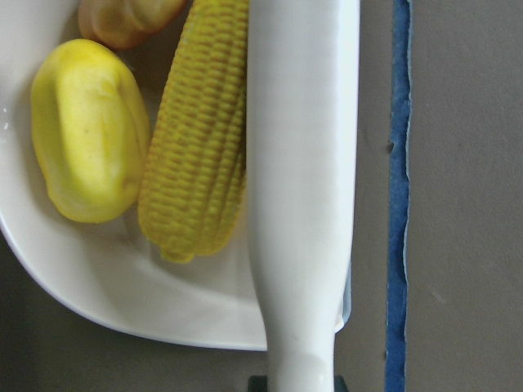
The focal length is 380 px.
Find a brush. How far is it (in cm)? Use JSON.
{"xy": [303, 204], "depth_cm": 10.5}
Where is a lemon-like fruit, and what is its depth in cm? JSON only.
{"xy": [86, 131], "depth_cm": 17.5}
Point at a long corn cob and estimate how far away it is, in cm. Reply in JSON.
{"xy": [201, 139], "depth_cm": 16.6}
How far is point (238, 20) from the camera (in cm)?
15.9
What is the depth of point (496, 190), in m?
0.18
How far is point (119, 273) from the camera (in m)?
0.21
